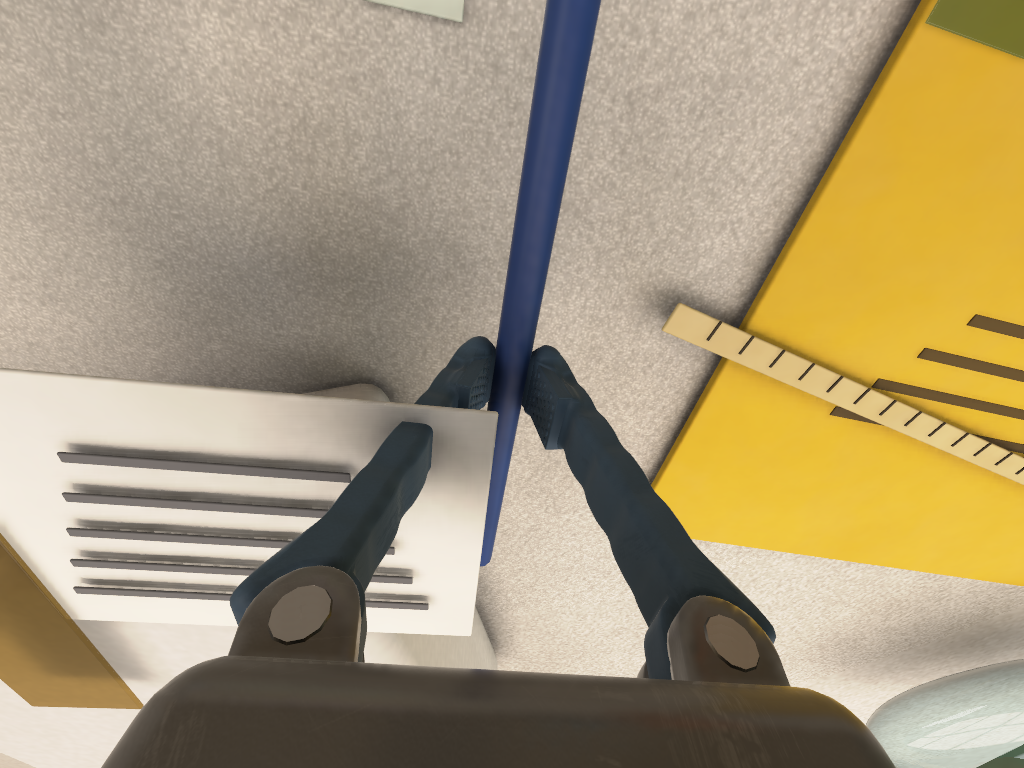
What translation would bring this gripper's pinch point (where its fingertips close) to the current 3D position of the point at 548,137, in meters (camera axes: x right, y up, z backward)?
(0.013, 0.073, 0.057)

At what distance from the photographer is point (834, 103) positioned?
0.654 feet

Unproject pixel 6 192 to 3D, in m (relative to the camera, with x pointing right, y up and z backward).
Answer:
(-0.289, 0.109, -0.213)

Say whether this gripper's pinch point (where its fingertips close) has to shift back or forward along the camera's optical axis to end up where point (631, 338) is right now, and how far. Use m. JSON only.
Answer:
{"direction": "forward", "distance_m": 0.088}

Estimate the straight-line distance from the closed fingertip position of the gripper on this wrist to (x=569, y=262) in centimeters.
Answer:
10.2

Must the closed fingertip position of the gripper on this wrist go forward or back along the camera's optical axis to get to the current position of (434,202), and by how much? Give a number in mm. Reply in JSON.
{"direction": "forward", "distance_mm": 43}

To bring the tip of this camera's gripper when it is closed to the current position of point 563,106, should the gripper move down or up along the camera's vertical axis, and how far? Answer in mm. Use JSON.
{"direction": "up", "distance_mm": 81}

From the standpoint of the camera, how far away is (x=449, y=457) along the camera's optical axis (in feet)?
0.404

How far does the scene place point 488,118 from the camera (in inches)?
7.86

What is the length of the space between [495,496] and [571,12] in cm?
19.0

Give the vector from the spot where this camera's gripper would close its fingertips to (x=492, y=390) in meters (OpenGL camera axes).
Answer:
(-0.007, -0.009, 0.007)

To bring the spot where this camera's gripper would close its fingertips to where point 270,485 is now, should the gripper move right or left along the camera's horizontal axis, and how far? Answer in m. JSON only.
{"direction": "left", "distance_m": 0.082}

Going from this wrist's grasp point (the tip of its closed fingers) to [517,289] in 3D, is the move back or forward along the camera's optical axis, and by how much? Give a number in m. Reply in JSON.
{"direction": "back", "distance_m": 0.033}

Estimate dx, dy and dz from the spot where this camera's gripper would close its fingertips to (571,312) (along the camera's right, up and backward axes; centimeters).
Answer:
(4.2, 4.3, -7.8)

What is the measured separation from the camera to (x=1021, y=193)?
8.31 inches

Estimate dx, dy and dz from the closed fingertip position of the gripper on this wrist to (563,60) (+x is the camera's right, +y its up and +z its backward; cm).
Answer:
(1.7, 9.0, 6.7)

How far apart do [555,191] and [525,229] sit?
16 mm

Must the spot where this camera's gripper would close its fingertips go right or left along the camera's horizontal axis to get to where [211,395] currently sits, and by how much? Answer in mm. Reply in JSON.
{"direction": "left", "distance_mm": 87}

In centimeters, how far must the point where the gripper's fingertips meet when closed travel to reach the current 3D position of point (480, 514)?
6.8
